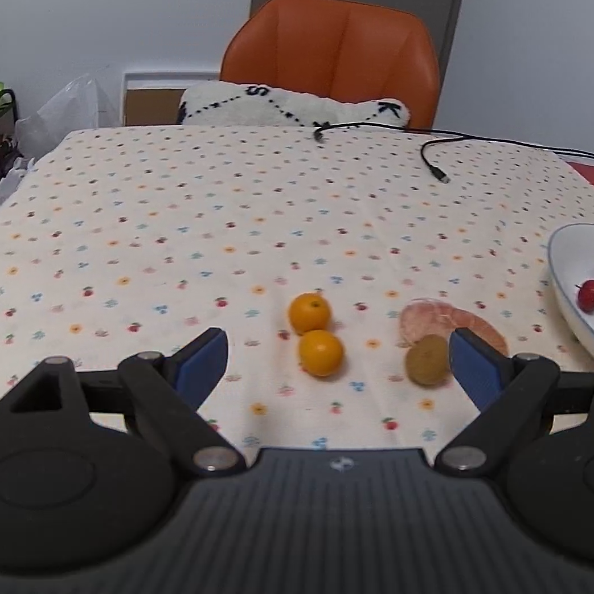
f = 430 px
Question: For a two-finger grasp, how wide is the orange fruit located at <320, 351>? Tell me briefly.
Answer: Maybe 23mm.

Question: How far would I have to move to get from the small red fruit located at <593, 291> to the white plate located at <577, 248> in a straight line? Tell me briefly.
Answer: About 60mm apart.

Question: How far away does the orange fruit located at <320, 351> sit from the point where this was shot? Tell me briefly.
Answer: Roughly 213mm from the viewpoint.

